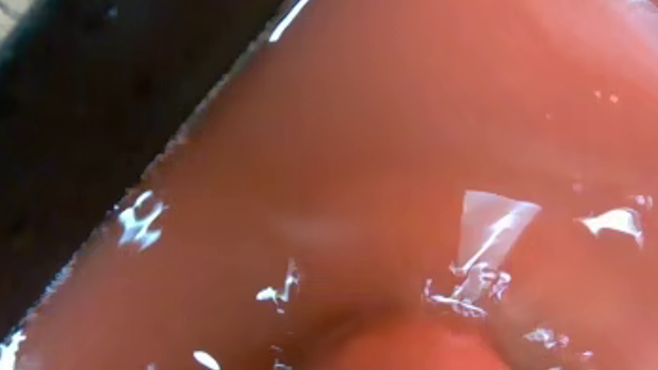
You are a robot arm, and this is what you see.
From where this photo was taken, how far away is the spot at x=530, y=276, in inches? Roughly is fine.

4 inches

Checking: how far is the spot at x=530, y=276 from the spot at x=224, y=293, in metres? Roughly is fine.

0.05 metres

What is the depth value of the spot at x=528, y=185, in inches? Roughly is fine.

4 inches

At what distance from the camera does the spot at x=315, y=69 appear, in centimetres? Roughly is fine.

9 centimetres

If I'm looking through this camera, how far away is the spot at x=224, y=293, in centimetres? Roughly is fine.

9 centimetres

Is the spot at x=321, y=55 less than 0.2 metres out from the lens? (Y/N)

Y

